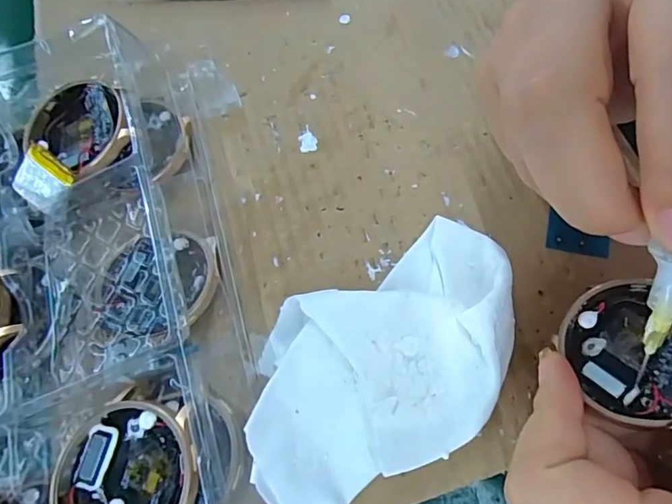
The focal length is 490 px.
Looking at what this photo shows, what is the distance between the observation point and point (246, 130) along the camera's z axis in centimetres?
22.9

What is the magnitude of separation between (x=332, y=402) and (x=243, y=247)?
74 mm

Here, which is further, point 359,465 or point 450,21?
point 450,21

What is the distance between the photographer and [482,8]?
232 mm

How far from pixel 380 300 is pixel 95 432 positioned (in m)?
0.100

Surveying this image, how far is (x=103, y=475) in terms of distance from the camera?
16.5 centimetres

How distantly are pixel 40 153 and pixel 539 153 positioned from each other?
17.9cm

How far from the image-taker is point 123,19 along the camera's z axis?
269mm

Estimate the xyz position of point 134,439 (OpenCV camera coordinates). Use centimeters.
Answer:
(-6.3, 5.9, 17.0)

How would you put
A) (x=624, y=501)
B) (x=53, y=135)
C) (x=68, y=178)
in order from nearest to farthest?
(x=624, y=501), (x=68, y=178), (x=53, y=135)

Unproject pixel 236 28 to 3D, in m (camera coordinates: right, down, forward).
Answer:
(-0.050, -0.115, 0.249)

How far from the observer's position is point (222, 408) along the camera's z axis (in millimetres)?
181

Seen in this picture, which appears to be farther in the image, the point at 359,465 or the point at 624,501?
the point at 359,465

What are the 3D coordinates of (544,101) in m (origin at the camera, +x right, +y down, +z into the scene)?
(0.044, -0.032, 0.097)

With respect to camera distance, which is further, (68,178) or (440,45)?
(440,45)

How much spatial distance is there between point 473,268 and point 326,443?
8.0cm

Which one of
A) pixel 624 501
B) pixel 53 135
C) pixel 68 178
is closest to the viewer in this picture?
pixel 624 501

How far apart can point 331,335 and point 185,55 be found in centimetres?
15.6

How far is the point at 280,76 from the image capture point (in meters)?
0.235

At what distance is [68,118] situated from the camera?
0.713 ft

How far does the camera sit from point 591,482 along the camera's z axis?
11.7 centimetres

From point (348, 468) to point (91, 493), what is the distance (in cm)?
7.9

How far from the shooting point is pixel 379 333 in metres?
0.177
